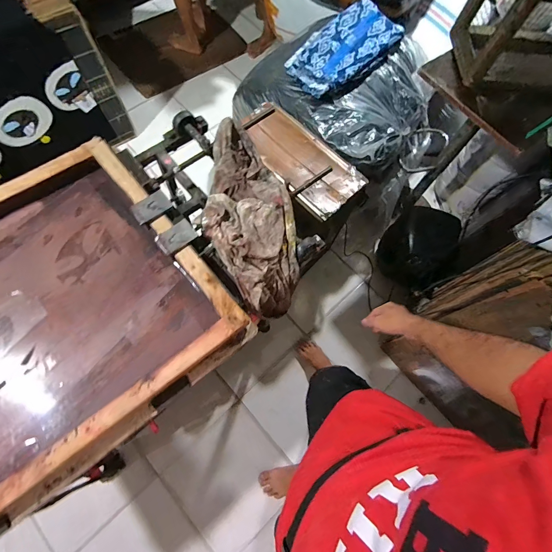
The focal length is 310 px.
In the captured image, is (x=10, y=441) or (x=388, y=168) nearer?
(x=10, y=441)

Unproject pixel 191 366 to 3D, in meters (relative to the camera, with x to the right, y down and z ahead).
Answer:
(-0.166, 0.177, 0.613)

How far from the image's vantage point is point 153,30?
198.2 cm

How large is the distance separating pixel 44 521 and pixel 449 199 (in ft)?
7.378

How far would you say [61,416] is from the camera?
0.597 m

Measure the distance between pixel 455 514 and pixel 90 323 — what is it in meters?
0.674

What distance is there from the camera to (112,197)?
0.749 meters

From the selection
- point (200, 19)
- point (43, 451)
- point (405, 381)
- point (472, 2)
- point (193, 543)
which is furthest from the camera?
point (200, 19)

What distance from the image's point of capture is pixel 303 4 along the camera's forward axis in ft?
4.710

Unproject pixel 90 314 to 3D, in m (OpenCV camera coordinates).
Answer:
(-0.387, 0.081, 0.653)

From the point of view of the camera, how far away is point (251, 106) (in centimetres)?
130.1

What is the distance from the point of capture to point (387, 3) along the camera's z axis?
1195mm

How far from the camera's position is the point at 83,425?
0.555m

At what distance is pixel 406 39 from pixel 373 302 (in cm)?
107.0

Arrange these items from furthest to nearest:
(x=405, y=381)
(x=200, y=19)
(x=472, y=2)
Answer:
(x=200, y=19)
(x=405, y=381)
(x=472, y=2)

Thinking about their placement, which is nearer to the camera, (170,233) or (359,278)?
(170,233)

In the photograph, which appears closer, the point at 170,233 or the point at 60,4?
the point at 170,233

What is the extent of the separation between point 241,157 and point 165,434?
1106 mm

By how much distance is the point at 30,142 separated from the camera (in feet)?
4.735

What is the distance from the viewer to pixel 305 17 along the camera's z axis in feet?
4.860

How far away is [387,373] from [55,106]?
6.348 feet

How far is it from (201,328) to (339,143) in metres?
0.783

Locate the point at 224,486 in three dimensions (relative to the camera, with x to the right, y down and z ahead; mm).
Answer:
(-202, 821, 1217)
